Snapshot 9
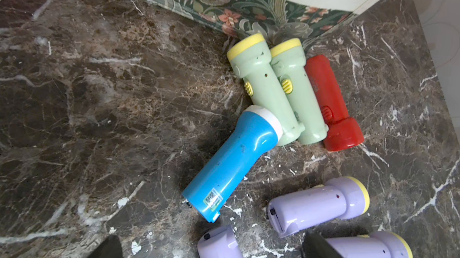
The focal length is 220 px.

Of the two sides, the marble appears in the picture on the left.
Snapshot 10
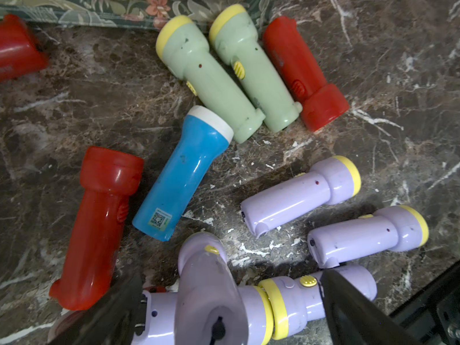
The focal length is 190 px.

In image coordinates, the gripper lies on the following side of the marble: left.
